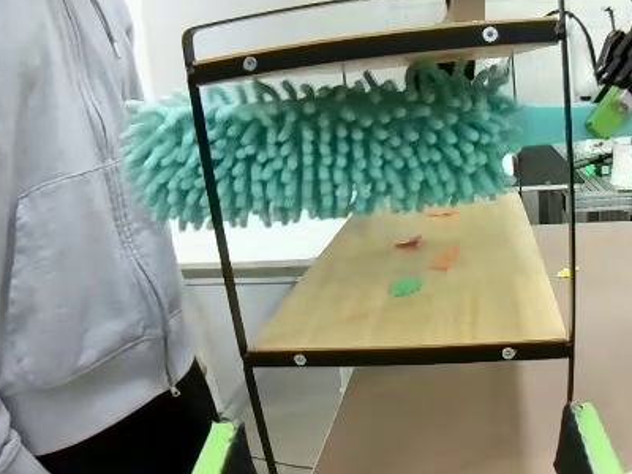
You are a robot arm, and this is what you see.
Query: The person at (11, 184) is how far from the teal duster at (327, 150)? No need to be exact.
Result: 30 cm
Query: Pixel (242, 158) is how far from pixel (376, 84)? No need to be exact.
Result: 10 cm
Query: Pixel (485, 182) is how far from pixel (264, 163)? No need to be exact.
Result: 14 cm
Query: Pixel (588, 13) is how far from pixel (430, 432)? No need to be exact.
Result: 318 cm
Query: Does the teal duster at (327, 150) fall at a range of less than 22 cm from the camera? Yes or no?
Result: No
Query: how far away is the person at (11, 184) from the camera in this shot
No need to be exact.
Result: It's 46 cm away.
